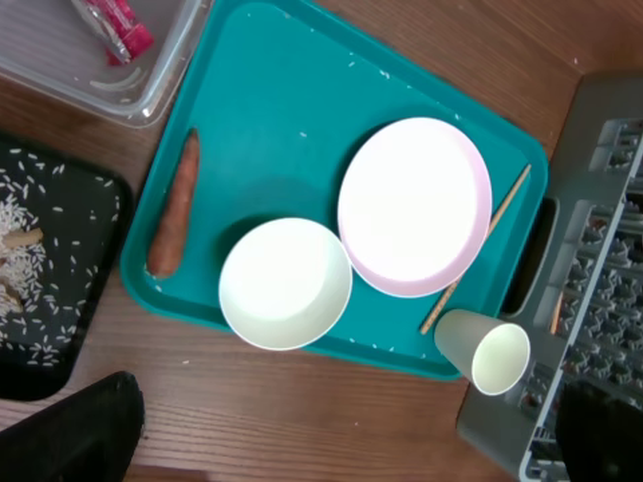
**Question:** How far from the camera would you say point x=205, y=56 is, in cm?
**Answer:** Along the camera's viewing axis, point x=205, y=56 is 36.6 cm out.

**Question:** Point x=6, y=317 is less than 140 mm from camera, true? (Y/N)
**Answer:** N

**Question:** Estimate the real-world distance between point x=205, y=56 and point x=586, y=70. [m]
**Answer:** Measured point to point, point x=205, y=56 and point x=586, y=70 are 0.458 m apart.

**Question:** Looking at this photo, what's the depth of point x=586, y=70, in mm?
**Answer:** Relative to the camera, point x=586, y=70 sits at a depth of 521 mm.

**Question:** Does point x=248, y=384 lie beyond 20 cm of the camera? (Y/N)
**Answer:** Y

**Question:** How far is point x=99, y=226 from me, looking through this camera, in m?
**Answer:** Point x=99, y=226 has a depth from the camera of 0.367 m.

